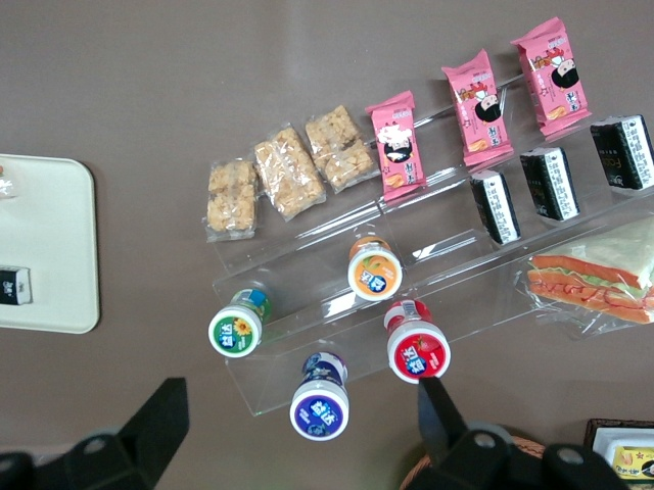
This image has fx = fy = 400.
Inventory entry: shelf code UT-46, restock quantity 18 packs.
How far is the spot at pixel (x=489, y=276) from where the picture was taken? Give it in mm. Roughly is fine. 567
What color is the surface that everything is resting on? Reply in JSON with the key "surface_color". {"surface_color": "grayish brown"}
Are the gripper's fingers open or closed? Open
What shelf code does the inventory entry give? UT-46
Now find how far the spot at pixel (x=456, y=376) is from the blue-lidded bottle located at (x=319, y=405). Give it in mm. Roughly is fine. 315
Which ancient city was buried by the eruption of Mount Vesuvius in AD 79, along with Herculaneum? Pompeii
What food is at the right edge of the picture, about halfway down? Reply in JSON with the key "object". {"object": "wrapped sandwich"}
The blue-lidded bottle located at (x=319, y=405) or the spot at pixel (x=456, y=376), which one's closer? blue-lidded bottle located at (x=319, y=405)
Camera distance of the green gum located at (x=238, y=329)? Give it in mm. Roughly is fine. 420
